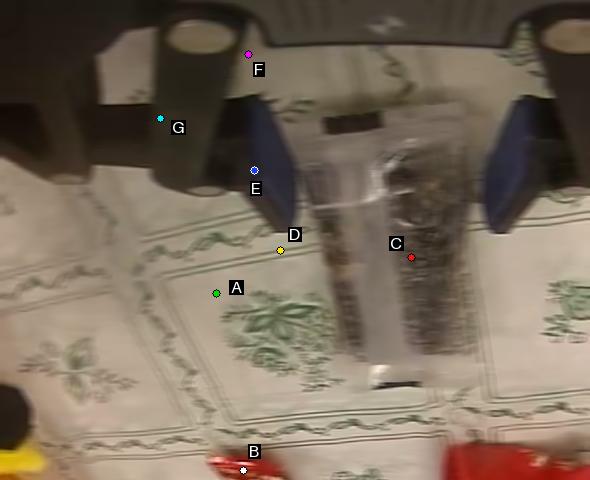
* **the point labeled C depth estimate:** 15.8 cm
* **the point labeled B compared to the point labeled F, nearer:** The point labeled F
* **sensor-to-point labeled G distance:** 8.5 cm
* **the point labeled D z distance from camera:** 20.2 cm
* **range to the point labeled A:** 21.6 cm
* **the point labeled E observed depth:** 11.0 cm
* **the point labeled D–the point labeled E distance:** 9.3 cm
